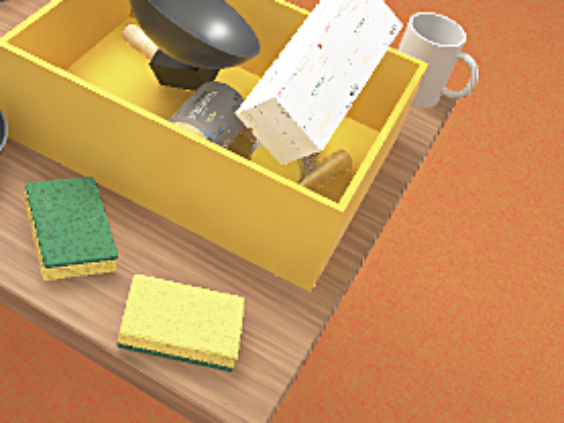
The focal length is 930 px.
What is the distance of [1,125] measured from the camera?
963mm

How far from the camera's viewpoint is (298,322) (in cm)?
94.0

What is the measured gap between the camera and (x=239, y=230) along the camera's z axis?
3.144 feet

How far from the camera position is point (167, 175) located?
95.2cm

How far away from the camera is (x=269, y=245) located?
0.953 m

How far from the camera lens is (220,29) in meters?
1.104

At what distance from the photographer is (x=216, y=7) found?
3.641 feet

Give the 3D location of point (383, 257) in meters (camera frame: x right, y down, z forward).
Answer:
(0.212, 0.093, 1.973)

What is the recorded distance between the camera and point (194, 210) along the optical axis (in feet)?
3.173

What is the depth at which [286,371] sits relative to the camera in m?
0.896
